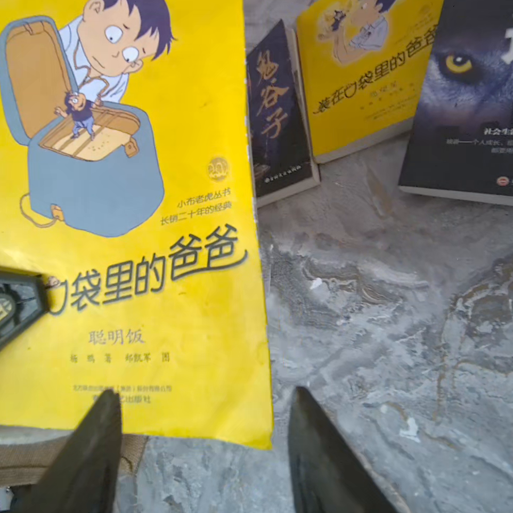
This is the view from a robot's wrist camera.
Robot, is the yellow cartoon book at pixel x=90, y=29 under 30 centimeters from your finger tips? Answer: yes
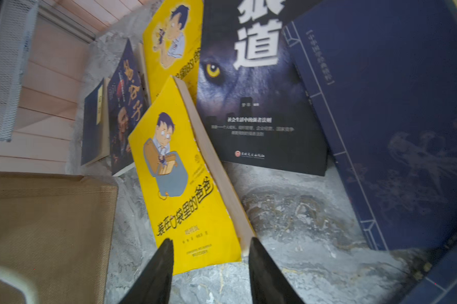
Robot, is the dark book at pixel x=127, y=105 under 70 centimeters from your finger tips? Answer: yes
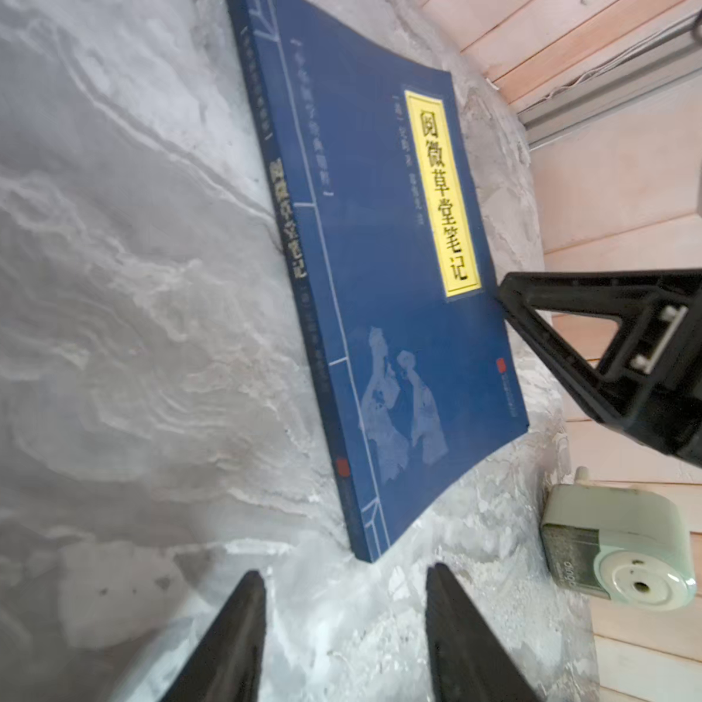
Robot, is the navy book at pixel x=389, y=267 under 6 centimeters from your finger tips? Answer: no
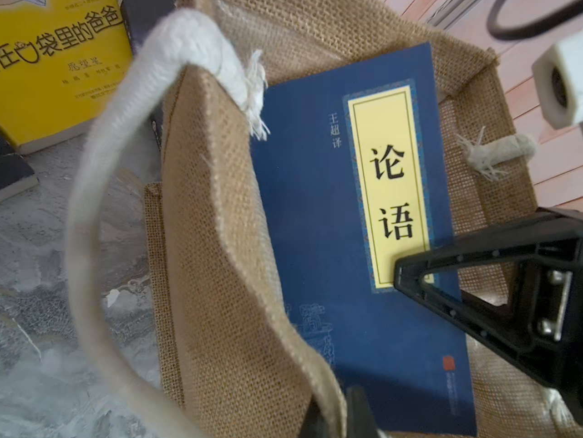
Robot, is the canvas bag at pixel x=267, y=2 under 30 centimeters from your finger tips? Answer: yes
